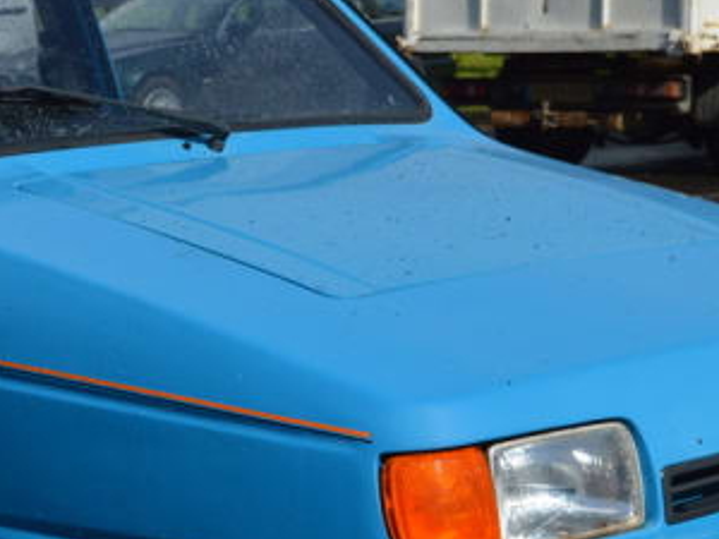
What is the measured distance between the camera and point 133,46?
4.89 metres

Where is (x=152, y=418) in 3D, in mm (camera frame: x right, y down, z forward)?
(-317, 228, 3465)

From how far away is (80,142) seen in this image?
434cm

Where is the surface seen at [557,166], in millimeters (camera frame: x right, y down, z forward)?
(411, -215, 4826)

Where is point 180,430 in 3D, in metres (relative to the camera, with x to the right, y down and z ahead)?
(-0.27, 0.24, 3.43)

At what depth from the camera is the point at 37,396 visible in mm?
3622

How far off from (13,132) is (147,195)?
0.40 meters

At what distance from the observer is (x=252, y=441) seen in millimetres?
3351

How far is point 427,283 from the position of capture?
3.63 m

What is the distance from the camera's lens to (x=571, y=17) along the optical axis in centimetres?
1732

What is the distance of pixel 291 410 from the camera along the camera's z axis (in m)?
3.31

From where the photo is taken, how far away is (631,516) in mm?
3442

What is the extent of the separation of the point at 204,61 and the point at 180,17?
126mm

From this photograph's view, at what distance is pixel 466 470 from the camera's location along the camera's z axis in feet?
10.7
